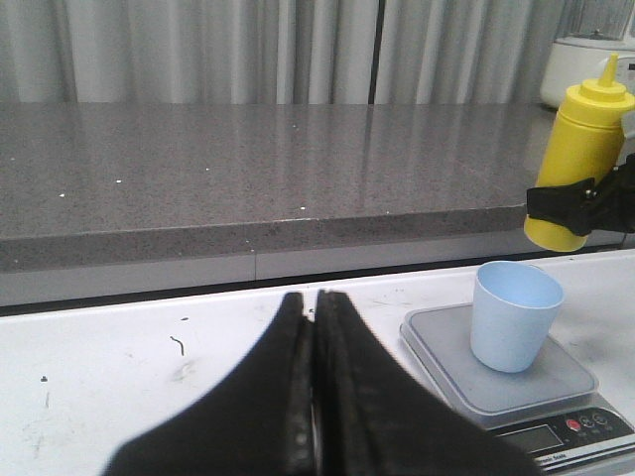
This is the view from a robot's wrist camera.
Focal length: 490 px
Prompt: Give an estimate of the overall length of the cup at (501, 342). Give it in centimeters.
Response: 10.1cm

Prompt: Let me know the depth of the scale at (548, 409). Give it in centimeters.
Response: 43.0cm

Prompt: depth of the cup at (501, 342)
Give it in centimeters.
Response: 43.9cm

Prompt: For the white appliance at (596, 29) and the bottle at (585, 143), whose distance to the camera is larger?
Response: the white appliance

